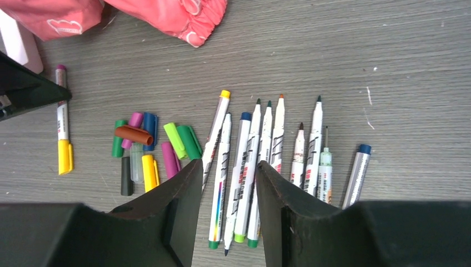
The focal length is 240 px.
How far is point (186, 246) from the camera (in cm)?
9.5
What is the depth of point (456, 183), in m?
0.185
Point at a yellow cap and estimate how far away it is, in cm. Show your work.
Location: (64, 147)
Edges: (65, 139), (65, 173)
Span in pixels = 173 − 139 = 34 px
Actual span ≈ 4.1 cm
Depth = focal length × actual span / span in pixels = 240 × 4.1 / 34 = 28.9 cm
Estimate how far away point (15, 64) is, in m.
0.246
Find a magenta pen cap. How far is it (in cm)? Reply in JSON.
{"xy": [170, 158], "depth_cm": 24.5}
